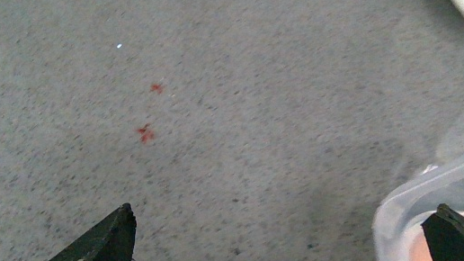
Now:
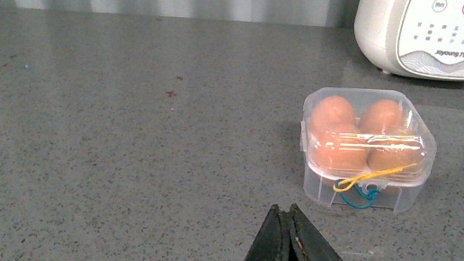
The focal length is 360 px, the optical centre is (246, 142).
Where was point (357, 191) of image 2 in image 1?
out of view
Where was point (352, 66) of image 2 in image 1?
[434, 24]
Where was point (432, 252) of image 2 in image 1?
out of view
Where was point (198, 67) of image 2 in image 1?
[185, 54]
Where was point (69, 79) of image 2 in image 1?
out of view
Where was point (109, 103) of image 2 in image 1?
[39, 172]
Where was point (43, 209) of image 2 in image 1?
out of view
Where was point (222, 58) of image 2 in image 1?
[223, 28]
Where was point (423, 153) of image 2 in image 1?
out of view
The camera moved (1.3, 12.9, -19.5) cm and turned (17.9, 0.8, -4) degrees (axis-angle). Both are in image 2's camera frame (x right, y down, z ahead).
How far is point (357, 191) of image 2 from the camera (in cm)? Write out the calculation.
Match in image 1: out of view, so can't triangulate
Depth ≈ 28.0 cm
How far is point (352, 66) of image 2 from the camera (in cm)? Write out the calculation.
Match in image 1: (434, 24)
Lens distortion: small
Without the rotation = (434, 24) rotated by (-17.9, -0.8, 4) degrees = (423, 153)
Parallax in y = 153 - 66 = 87 px
Pixels from centre = 153 - 142 = 11 px
Depth = (focal length · move down - pixels from centre · move ahead) / parallax = (360 · 12.9 - 11 · (-19.5)) / 87 = (4644 - (-214.5)) / 87 = 4858.5 / 87 = 55.8 cm
